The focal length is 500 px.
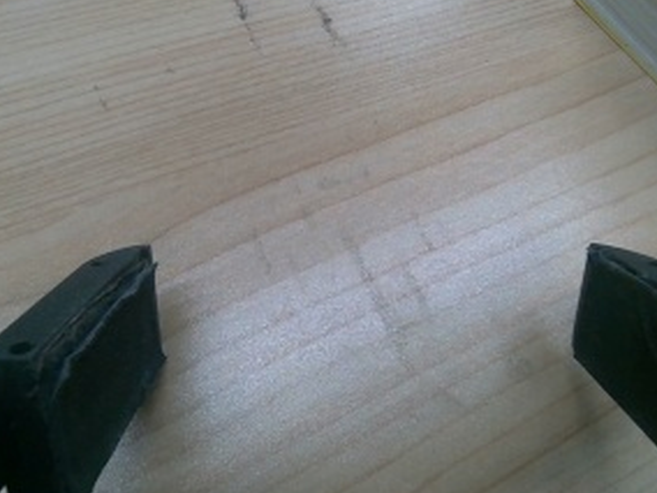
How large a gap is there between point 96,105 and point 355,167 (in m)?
0.067

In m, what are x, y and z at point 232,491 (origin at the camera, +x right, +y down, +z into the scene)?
(-0.018, 0.045, 0.092)

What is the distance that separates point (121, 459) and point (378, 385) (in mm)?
51

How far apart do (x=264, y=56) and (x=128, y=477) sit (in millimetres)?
104

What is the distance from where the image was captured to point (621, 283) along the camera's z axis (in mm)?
79

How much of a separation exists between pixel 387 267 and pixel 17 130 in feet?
0.312

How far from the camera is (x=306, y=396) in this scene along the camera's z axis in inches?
3.89

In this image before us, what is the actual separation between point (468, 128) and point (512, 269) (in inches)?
1.50

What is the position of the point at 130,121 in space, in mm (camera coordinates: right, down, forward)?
(-49, -31, 122)

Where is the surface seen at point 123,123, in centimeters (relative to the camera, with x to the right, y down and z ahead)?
(-5.1, -3.0, 12.1)

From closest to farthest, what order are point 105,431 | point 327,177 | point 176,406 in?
point 105,431 → point 176,406 → point 327,177

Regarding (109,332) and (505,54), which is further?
(505,54)

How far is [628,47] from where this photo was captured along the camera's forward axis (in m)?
0.138

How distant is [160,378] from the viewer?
0.099 metres

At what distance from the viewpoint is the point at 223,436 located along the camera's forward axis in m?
0.095

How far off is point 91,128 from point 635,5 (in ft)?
0.468

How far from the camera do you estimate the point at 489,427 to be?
0.099 metres

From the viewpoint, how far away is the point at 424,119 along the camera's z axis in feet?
0.417

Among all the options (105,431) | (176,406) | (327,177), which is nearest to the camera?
(105,431)

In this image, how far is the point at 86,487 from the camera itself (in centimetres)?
6.5

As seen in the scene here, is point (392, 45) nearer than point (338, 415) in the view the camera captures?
No

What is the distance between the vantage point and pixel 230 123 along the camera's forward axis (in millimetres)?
123
